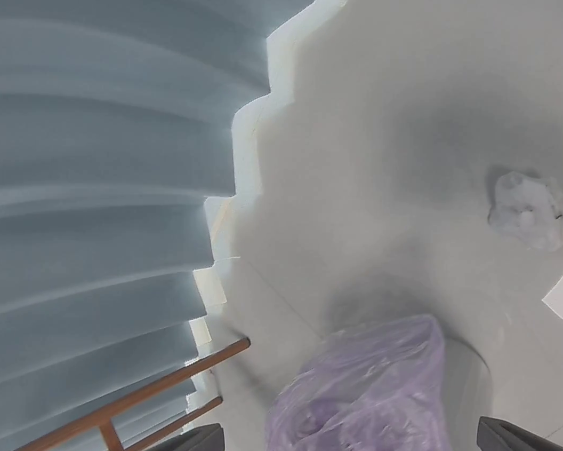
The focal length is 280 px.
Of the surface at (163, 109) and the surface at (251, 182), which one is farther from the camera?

The surface at (251, 182), it's more distant.

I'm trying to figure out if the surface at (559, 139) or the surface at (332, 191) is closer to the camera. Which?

The surface at (559, 139) is closer.

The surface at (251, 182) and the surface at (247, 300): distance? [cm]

Estimated: 28.3 cm.

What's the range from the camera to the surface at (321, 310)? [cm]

It's 51.3 cm away.

